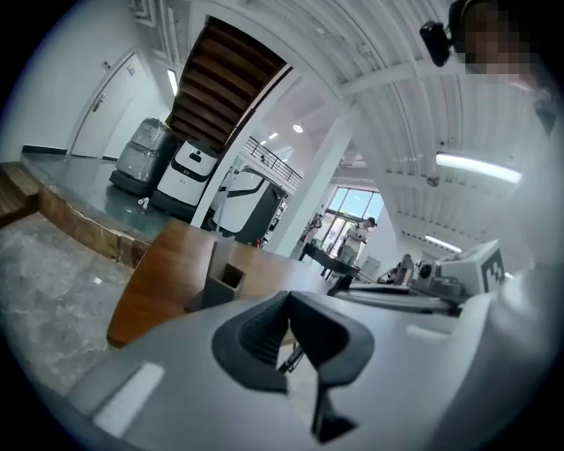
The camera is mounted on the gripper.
Camera-to-point at 247,258 range? Use a full sentence.
Measured from the camera, the point at 247,258 is 58 centimeters away.

When you look at this picture and think about how far things are from the camera, which would you say is nearer, the point at 353,207 or the point at 379,300? Use a full sentence.
Measured from the camera, the closer of the point at 353,207 and the point at 379,300 is the point at 379,300.

Range to the point at 243,256? Use a full sentence.
The point at 243,256 appears at a camera distance of 57 centimeters.

Tell which is farther away: the point at 382,189 or the point at 194,169. Use a full sentence.
Looking at the point at 382,189 and the point at 194,169, the one further back is the point at 382,189.

Tell me if the point at 216,153 is beyond 70 centimeters from the camera. (yes/no)
yes

